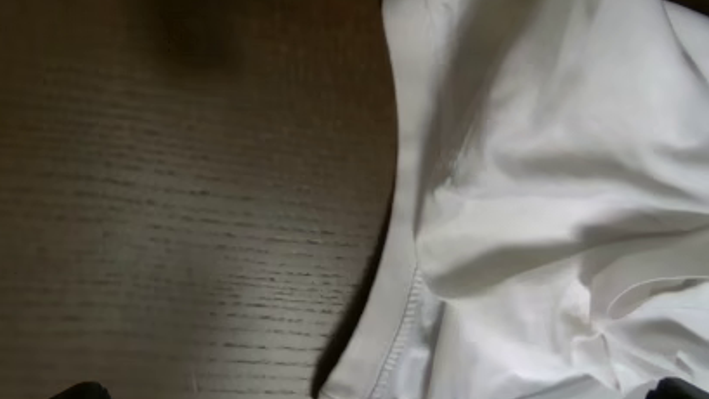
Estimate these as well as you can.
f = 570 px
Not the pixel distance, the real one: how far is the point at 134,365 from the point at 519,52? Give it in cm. Around 17.8 cm.
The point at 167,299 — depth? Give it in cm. It's 20.5 cm away.
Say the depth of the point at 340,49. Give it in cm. Somewhere near 18.4 cm.
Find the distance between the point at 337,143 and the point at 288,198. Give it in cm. They're about 2.6 cm apart.
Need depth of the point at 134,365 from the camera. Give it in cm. That's 21.2 cm.
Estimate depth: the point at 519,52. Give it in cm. About 18.5 cm from the camera.
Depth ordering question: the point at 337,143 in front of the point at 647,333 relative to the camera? yes
